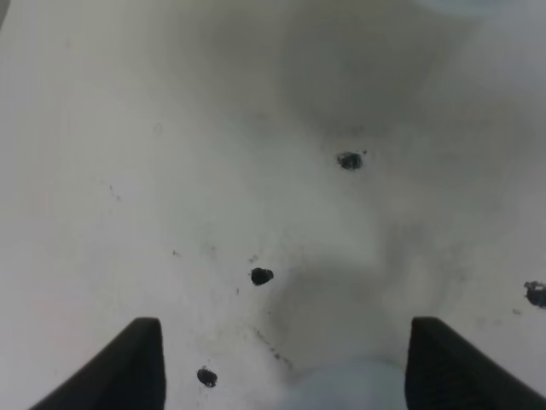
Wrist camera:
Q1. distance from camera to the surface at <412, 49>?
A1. 18.5 cm.

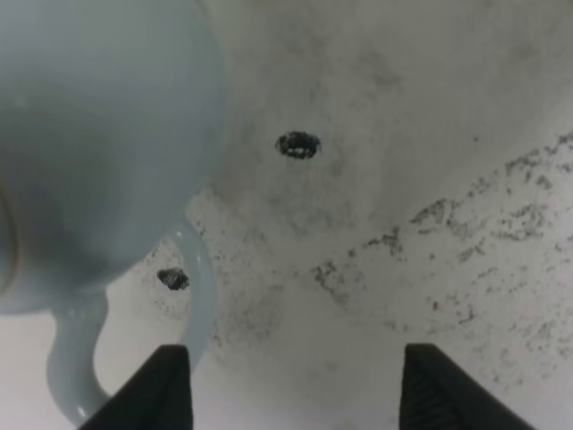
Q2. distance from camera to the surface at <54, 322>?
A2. 23.3 cm.

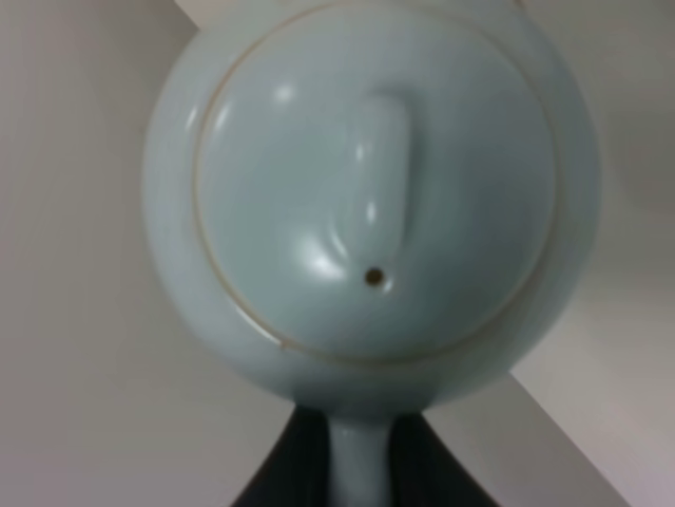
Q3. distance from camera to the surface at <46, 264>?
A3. 29.3 cm.

